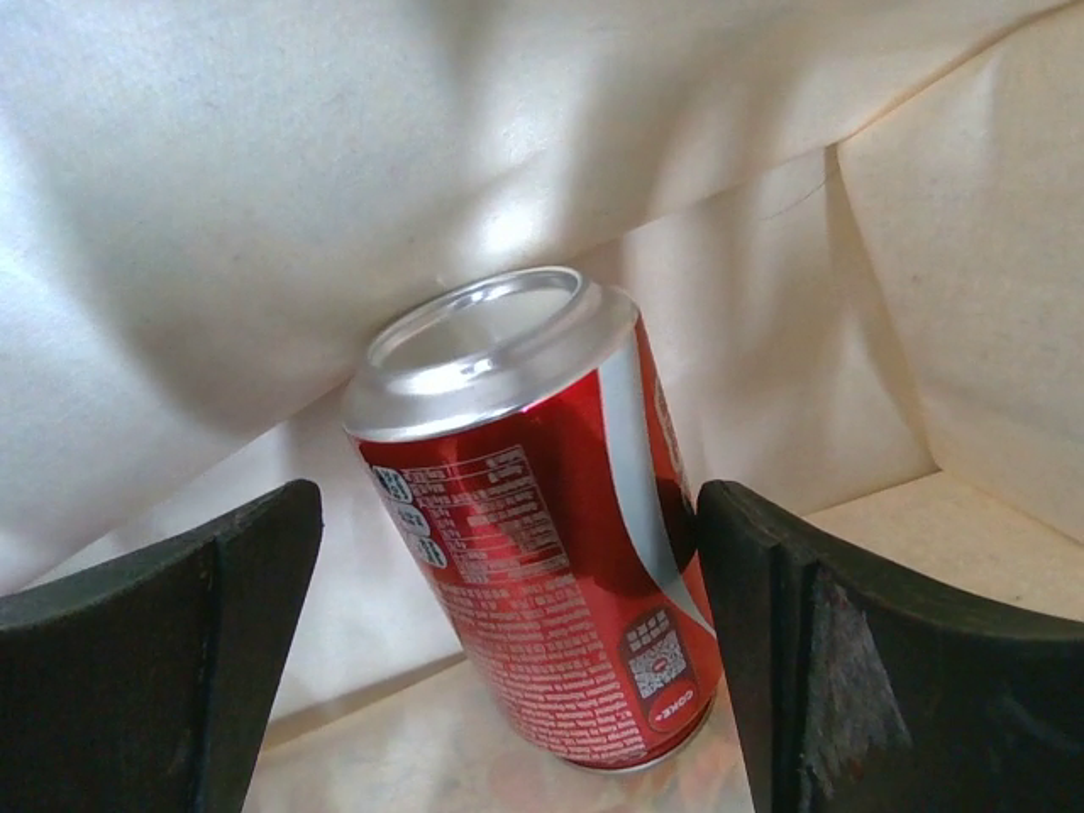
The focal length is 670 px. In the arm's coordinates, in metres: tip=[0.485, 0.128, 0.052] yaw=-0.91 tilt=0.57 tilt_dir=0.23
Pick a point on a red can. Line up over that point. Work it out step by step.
Red can: at (542, 542)
Where the gripper would land: (507, 487)
Offset right in the image: about 0.000 m
Offset up in the image: about 0.003 m
Image right, in the arm's axes = (cos(yaw), sin(yaw)) = (cos(-0.91), sin(-0.91)) = (0.614, -0.790)
Image up, in the arm's axes = (-sin(yaw), cos(yaw)) = (0.790, 0.614)
Move = offset right * image right + offset up * image up = 0.000 * (0.614, -0.790) + 0.003 * (0.790, 0.614) = (0.002, 0.002) m
New position = tip + move = (0.485, 0.128) + (0.002, 0.002) = (0.487, 0.130) m
Length of the move = sqrt(0.002^2 + 0.002^2) = 0.003 m
Already lined up (within 0.02 m)? 0.003 < 0.02, so yes
